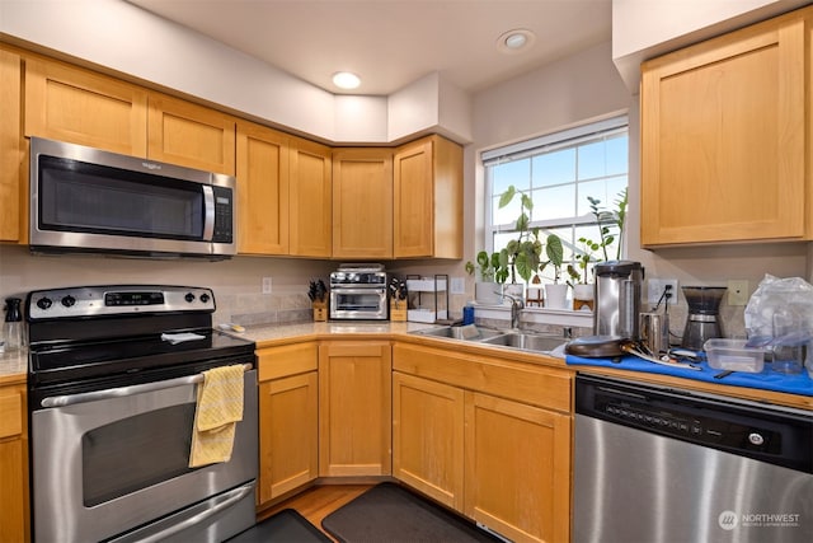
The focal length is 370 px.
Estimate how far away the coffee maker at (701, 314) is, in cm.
149.1
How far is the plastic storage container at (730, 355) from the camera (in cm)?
120.7
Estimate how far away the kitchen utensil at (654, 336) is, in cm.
143.9
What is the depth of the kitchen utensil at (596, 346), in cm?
139.1
